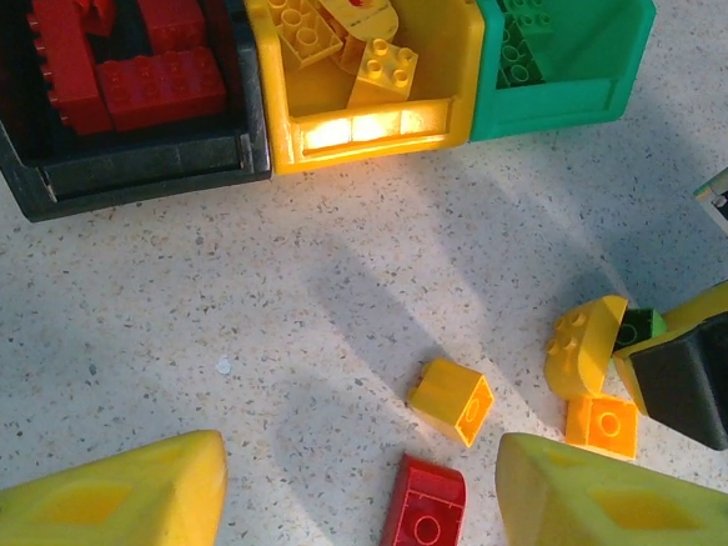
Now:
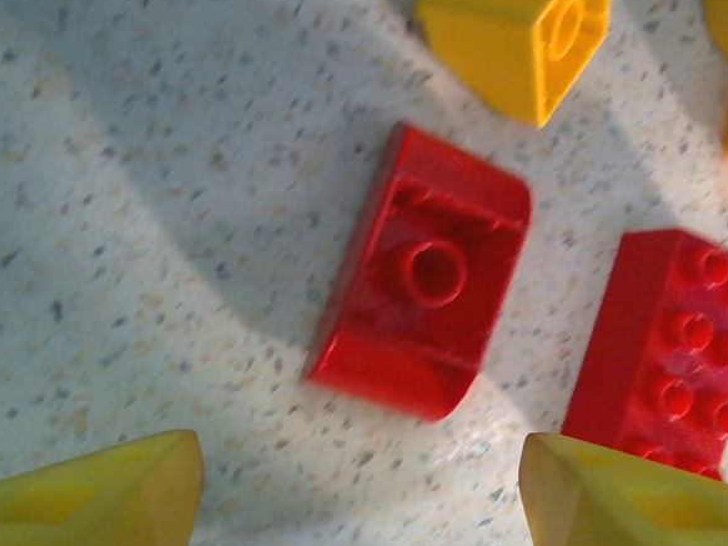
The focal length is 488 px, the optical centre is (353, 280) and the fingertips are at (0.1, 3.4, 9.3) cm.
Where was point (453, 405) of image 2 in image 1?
out of view
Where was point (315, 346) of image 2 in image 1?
out of view
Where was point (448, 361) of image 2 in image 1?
out of view
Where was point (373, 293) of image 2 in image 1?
[402, 539]
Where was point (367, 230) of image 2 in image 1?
[397, 511]
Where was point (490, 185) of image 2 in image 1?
[446, 486]
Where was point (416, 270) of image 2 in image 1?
[419, 529]
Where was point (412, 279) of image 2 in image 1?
[418, 534]
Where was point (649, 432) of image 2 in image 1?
out of view
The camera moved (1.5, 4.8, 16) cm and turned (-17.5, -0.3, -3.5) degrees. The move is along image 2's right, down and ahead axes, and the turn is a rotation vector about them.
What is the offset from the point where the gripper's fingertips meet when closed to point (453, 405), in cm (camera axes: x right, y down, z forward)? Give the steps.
Same point in image 1: out of view, so can't triangulate
Depth by eye ≈ 10.2 cm
Right of the camera = (x − centre x) × depth / focal length = (453 − 353) × 10.2 / 488 = 2.1 cm
Down from the camera = (y − centre y) × depth / focal length = (405 − 280) × 10.2 / 488 = 2.6 cm
From the fingertips = (right, down, depth) − fingertips = (2.1, 2.6, 10.2) − (0.1, 3.4, 9.3) = (2.0, -0.8, 0.9) cm
Between the fingers? maybe
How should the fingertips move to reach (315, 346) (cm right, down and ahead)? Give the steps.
Same point in image 1: out of view, so can't triangulate
Depth by eye ≈ 10.5 cm
Right of the camera = (x − centre x) × depth / focal length = (315 − 353) × 10.5 / 488 = -0.8 cm
Down from the camera = (y − centre y) × depth / focal length = (346 − 280) × 10.5 / 488 = 1.4 cm
From the fingertips = (right, down, depth) − fingertips = (-0.8, 1.4, 10.5) − (0.1, 3.4, 9.3) = (-0.9, -2.0, 1.2) cm
Between the fingers? no
